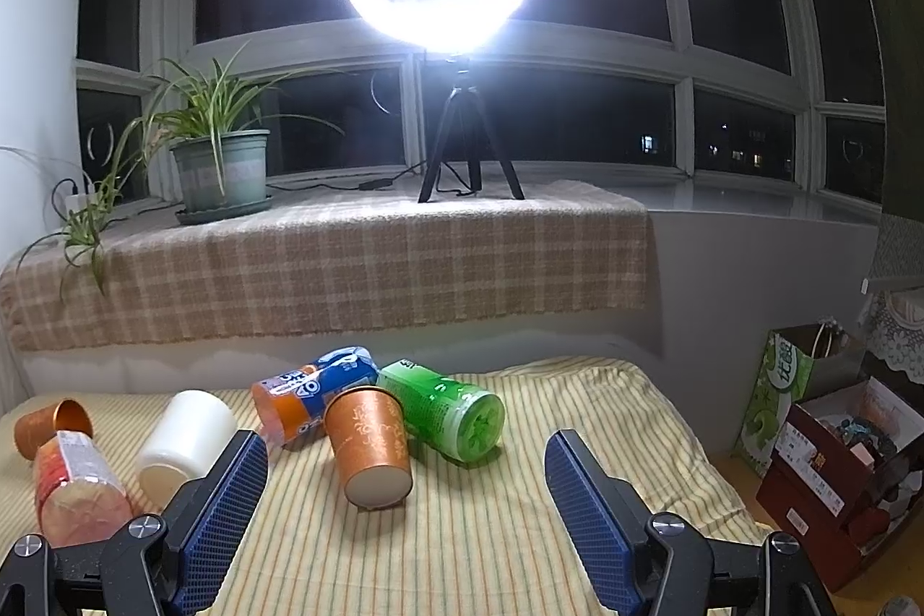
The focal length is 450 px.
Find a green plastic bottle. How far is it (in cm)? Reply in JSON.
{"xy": [453, 416], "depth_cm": 35.2}
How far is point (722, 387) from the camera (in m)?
0.59
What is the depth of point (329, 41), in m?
1.02
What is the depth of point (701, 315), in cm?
54.0
